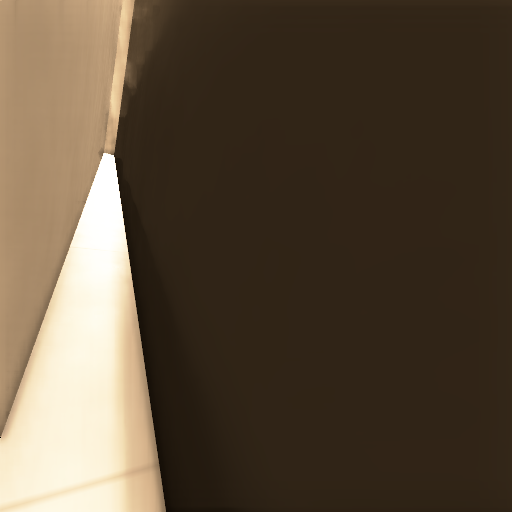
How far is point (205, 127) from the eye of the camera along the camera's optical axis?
153mm

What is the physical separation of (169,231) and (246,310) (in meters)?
0.133

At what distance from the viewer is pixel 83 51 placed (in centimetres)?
28.2

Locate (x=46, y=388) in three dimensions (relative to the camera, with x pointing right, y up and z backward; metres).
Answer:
(-0.144, -0.091, -0.183)

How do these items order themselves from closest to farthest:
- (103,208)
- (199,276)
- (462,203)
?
(462,203) → (199,276) → (103,208)

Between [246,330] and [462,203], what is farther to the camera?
[246,330]

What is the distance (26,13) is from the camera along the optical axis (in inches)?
4.21

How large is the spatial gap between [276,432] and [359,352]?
0.120 ft

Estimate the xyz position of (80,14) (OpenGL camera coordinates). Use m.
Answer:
(-0.155, 0.213, -0.234)

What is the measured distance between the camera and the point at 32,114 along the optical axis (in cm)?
13.2

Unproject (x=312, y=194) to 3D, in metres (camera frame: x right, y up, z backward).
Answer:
(0.015, 0.016, -0.068)

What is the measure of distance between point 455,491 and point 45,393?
230 millimetres

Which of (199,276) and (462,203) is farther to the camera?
(199,276)

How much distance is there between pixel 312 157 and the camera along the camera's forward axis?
7.0 centimetres

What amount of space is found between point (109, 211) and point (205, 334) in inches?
25.08

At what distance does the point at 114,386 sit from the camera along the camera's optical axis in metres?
0.200

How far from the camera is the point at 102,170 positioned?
1.284 metres

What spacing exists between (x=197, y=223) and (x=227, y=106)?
0.196 feet

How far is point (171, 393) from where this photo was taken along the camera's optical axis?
6.03 inches

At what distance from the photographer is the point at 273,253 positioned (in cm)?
8.1

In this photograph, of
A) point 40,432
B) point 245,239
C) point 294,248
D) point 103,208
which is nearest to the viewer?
point 294,248

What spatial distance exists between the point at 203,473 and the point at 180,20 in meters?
0.356

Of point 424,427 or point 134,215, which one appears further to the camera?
point 134,215
